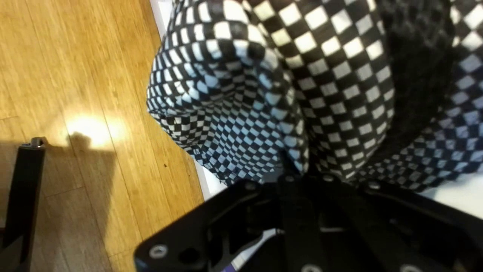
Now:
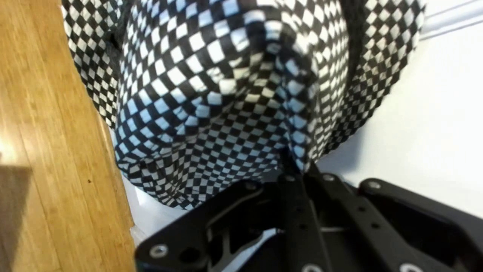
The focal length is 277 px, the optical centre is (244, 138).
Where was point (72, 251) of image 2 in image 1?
[152, 230]
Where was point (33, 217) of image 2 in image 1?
[119, 197]
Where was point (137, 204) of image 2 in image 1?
[207, 188]
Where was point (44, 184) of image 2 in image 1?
[127, 168]
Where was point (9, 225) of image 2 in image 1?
[100, 203]
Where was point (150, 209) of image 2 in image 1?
hidden
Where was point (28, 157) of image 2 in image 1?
[113, 142]
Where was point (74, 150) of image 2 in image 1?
[151, 135]
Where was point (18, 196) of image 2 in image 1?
[106, 178]
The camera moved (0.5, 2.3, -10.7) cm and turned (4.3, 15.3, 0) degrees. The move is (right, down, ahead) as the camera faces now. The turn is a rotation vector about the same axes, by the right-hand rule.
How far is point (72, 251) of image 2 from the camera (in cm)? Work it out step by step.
Same point in image 1: (152, 230)
Lens distortion: small
With the camera's turn undone = (152, 230) rotated by (-4.3, -15.3, 0) degrees = (55, 269)
Disparity in y = 269 - 251 = 18 px
Pixels from centre = 269 - 138 = 131 px
Depth = (focal length * move down - pixels from centre * move ahead) / disparity = (277 * 2.3 - 131 * (-10.7)) / 18 = (637.1 - (-1401.7)) / 18 = 2038.8 / 18 = 113.3 cm
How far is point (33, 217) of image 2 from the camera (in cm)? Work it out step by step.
Same point in image 1: (119, 197)
Lens distortion: small
With the camera's turn undone = (119, 197) rotated by (-4.3, -15.3, 0) degrees = (11, 232)
Disparity in x = 11 - 33 = -22 px
Pixels from centre = 11 - 244 = -233 px
Depth = (focal length * move right - pixels from centre * move ahead) / disparity = (277 * 0.5 - (-233) * (-10.7)) / (-22) = (138.5 - 2493.1) / (-22) = -2354.6 / (-22) = 107.0 cm
